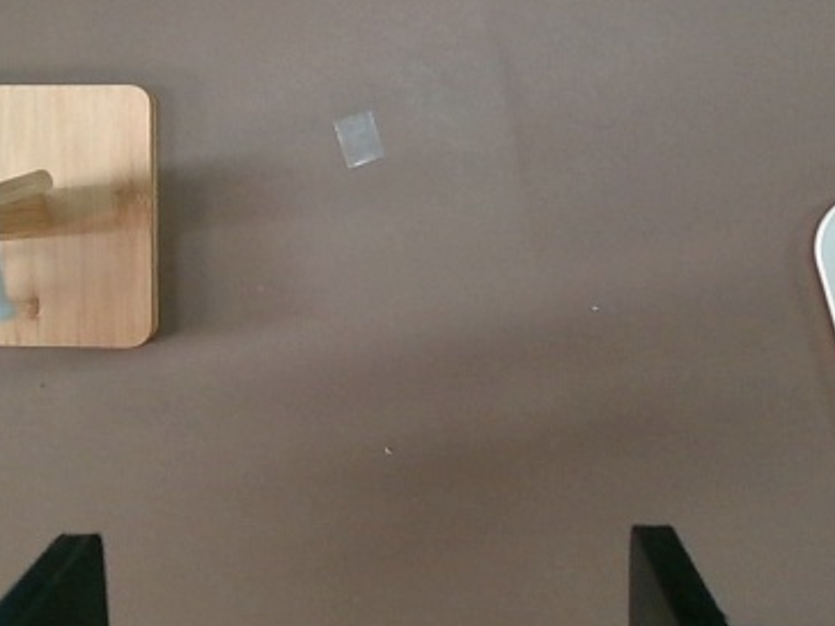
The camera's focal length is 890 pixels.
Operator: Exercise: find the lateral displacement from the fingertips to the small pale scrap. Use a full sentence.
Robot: Compared with the fingertips, the small pale scrap sits off to the side by 0.033 meters to the left.
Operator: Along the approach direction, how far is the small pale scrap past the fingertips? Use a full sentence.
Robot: Along the gripper's pointing direction, the small pale scrap lies ahead of the fingertips by 0.383 meters.
